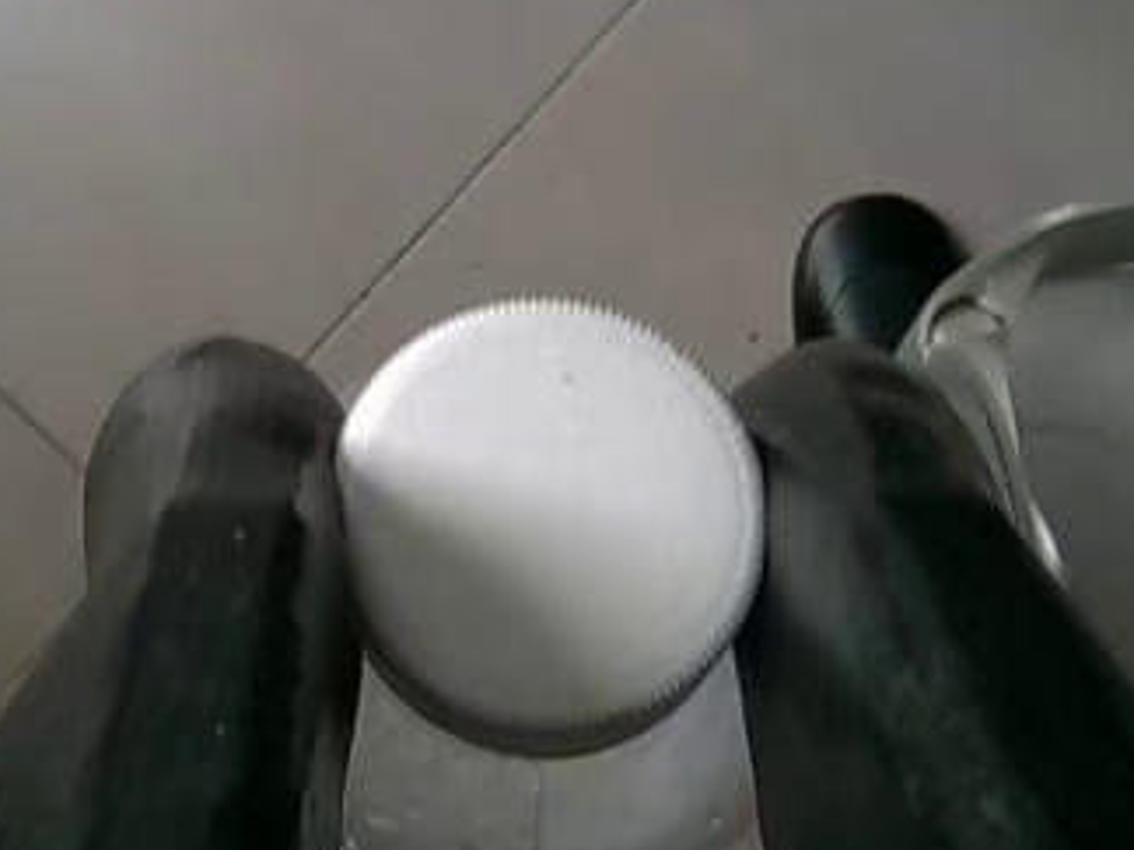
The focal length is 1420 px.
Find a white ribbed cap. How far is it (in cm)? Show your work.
Position in the image: (547, 477)
Edges: (523, 301), (590, 747)
Span in pixels = sqrt((590 - 523)**2 + (747 - 301)**2) = 451 px
True span ~ 2.9 cm
Depth = focal length * true span / span in pixels = 1420 * 2.9 / 451 = 9.1 cm
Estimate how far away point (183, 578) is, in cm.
6.8
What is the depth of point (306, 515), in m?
0.076
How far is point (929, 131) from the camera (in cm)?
60.8
